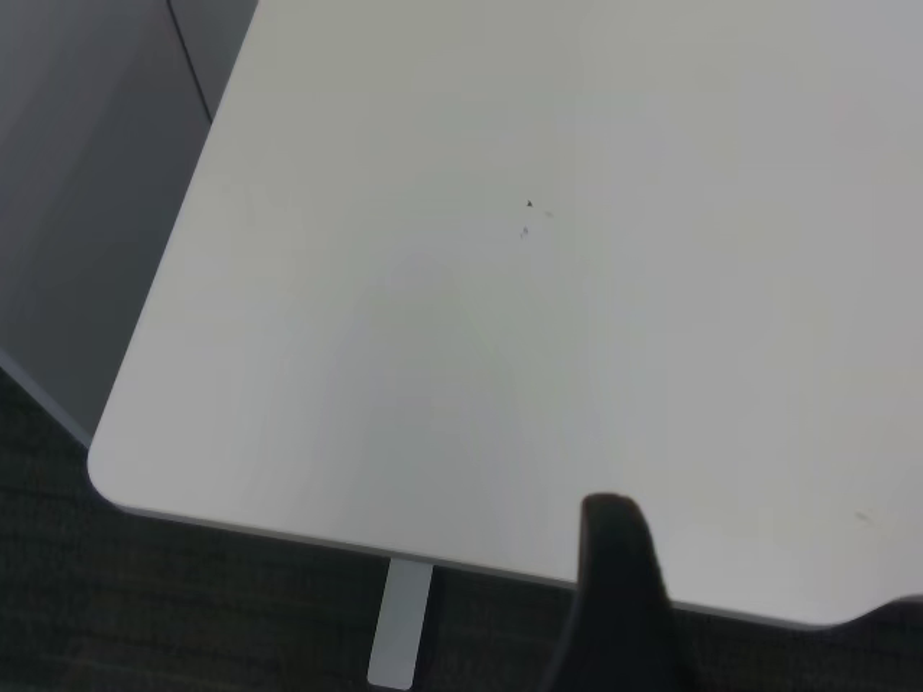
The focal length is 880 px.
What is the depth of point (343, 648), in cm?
123.6
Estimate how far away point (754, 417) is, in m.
0.50
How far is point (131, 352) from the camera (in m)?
0.52
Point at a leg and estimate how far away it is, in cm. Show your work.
Pixel: (392, 663)
Edge pixels: (378, 620), (422, 628)
Size in pixels = √((422 − 378)² + (628 − 620)²) = 45 px
Actual size ≈ 6.2 cm
Depth = focal length × actual size ÷ size in pixels = 880 × 6.2 ÷ 45 = 121.2 cm
